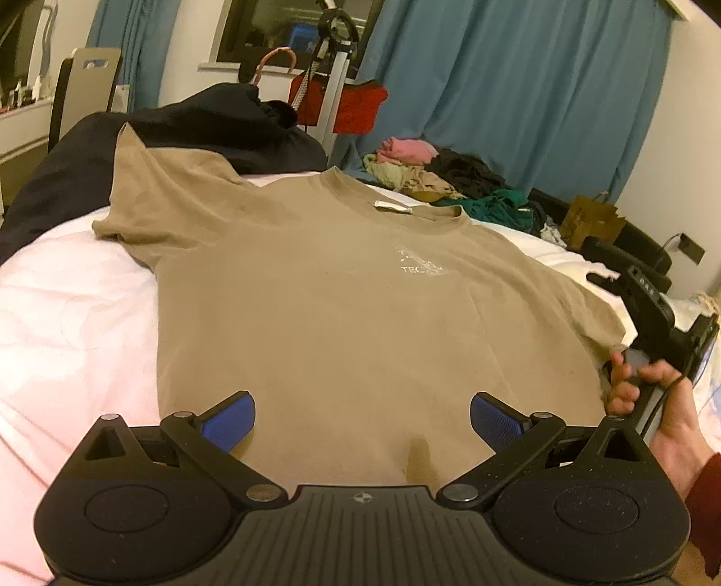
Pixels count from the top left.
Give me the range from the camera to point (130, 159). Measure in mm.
Approximately 300 mm.
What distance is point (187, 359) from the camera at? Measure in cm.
Roughly 19.4 cm.
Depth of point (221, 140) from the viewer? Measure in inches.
That's 15.7 in.
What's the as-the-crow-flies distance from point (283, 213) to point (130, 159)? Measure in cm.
approx 20.8 cm
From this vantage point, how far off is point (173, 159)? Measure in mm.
About 330 mm from the camera.
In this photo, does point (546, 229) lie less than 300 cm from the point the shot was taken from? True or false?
true
